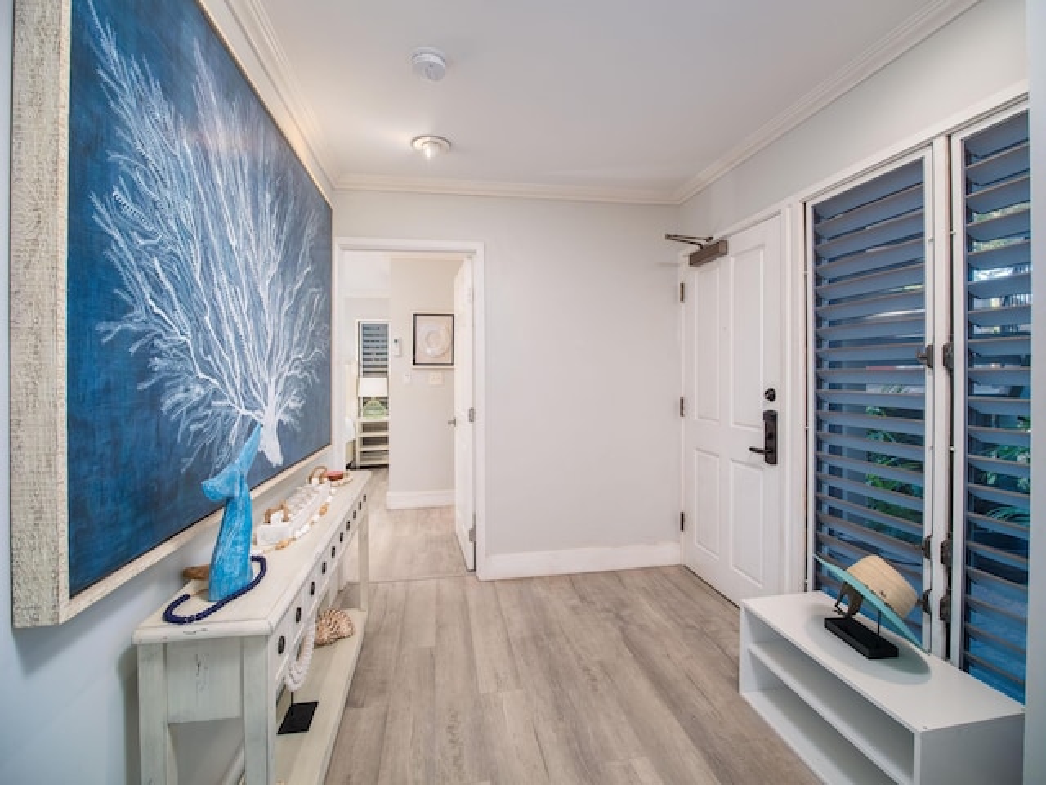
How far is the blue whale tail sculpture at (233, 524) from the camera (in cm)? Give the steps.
Edges: (252, 430), (243, 588)
Physical size ≈ 35.3 cm
Apparent size = √((252 - 243)² + (588 - 430)²) = 158 px
Focal length ≈ 460 px
Depth = focal length × physical size / apparent size = 460 × 35.3 / 158 = 102.8 cm
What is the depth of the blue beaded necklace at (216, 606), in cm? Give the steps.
Edges: (164, 621), (267, 565)
Physical size ≈ 24.6 cm
Apparent size = √((267 - 164)² + (621 - 565)²) = 117 px
Depth = focal length × physical size / apparent size = 460 × 24.6 / 117 = 96.7 cm
